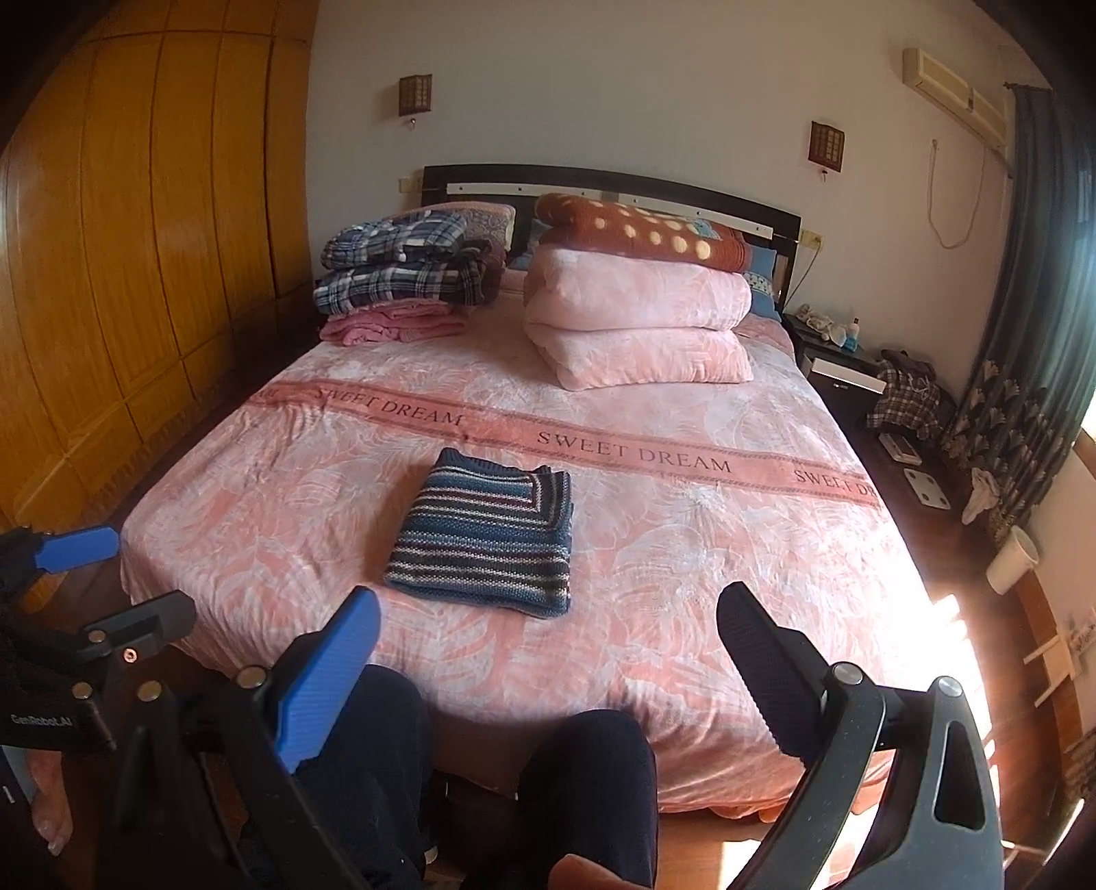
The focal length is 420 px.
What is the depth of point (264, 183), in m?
1.495
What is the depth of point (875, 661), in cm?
47.0
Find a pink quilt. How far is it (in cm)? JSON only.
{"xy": [283, 511], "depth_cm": 63.3}
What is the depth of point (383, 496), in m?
0.690
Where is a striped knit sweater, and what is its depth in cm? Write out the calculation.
Position in the image: (485, 536)
Endpoints: (407, 516), (569, 548)
Apparent size = √((569 − 407)² + (548 − 516)²) = 165 px
True size ≈ 23.7 cm
Depth = focal length × true size / apparent size = 420 × 23.7 / 165 = 60.3 cm
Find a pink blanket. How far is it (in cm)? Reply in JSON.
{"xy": [401, 320], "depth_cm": 120.4}
